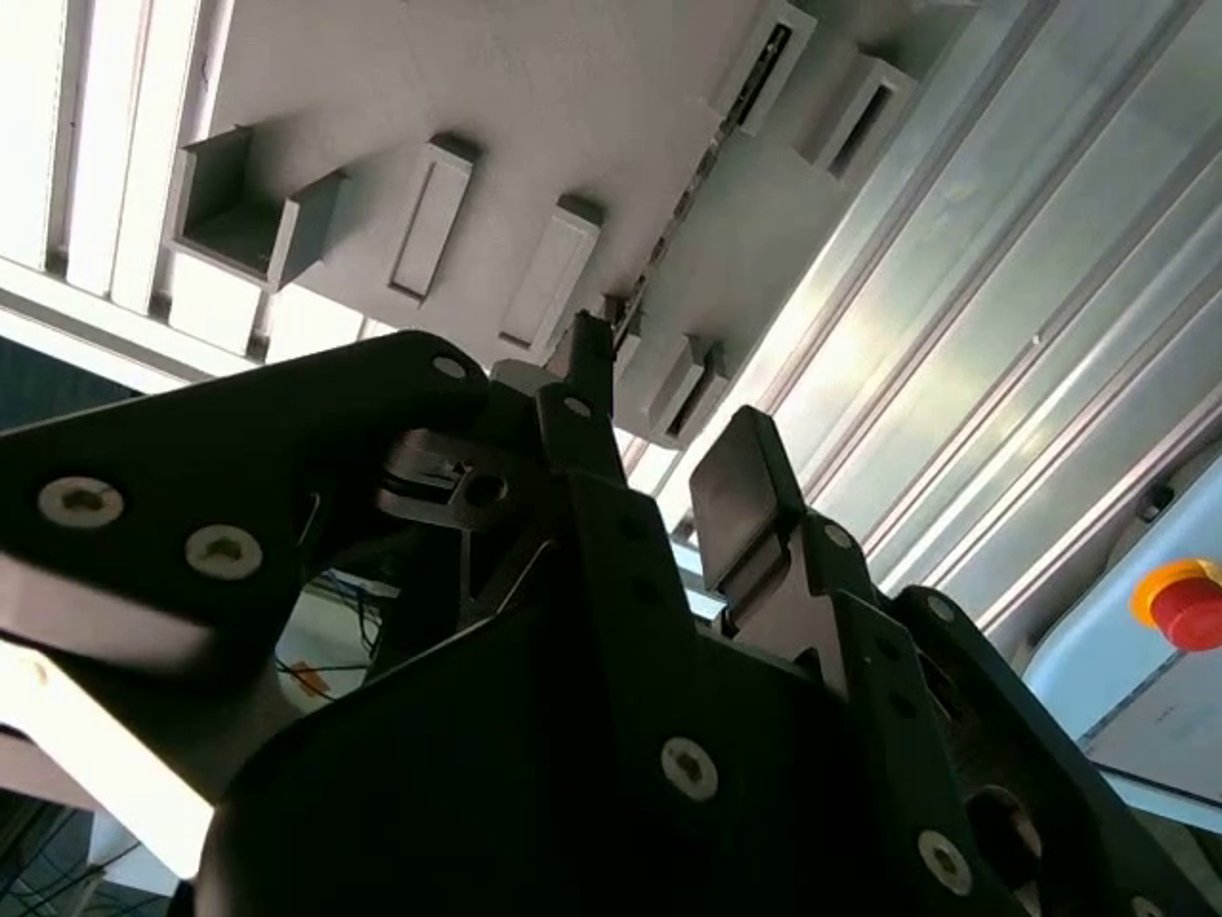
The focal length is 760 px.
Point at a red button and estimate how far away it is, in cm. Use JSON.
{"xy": [1186, 610], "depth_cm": 29.1}
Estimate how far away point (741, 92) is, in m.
0.224
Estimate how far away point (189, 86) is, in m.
0.256
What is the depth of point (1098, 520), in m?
0.334
